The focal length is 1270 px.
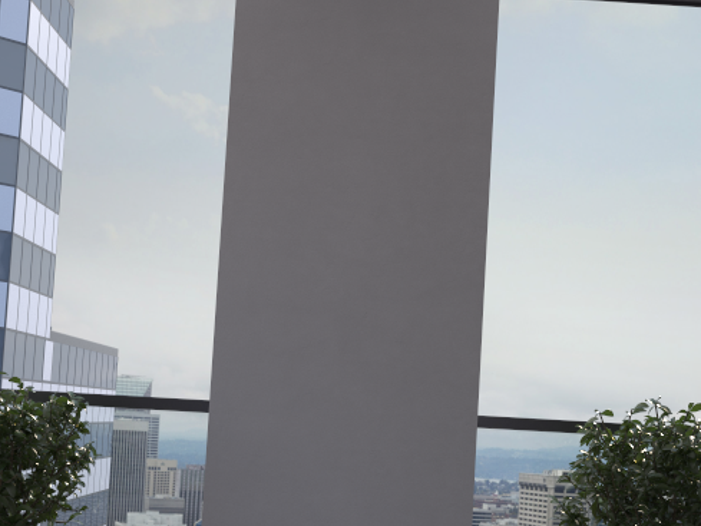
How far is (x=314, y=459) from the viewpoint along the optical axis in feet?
15.4

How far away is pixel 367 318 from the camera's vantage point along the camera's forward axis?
4757mm

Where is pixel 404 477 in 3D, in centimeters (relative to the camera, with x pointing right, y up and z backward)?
(20, -80, -468)

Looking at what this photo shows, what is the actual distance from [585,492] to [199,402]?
157 cm

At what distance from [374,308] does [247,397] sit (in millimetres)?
579

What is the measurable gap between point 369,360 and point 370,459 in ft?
1.21

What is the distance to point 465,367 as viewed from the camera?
15.5ft

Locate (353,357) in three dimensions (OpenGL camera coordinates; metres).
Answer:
(0.01, -0.35, -4.74)

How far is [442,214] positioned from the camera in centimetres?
480

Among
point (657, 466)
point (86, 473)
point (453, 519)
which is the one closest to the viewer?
point (657, 466)

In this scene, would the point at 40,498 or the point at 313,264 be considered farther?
the point at 313,264

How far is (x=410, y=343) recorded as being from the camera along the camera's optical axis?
187 inches

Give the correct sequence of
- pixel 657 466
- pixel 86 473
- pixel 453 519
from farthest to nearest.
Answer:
pixel 86 473 → pixel 453 519 → pixel 657 466

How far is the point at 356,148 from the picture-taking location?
4.83 metres

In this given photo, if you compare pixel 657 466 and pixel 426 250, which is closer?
pixel 657 466

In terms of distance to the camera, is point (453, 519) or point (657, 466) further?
point (453, 519)

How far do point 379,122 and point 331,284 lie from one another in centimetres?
64

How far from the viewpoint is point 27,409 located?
14.4 feet

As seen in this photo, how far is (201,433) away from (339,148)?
1258 millimetres

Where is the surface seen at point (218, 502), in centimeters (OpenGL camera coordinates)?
(-49, -89, -468)

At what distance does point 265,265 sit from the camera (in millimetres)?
4783

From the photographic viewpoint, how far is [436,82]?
4.86m

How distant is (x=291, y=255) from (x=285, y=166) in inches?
13.3
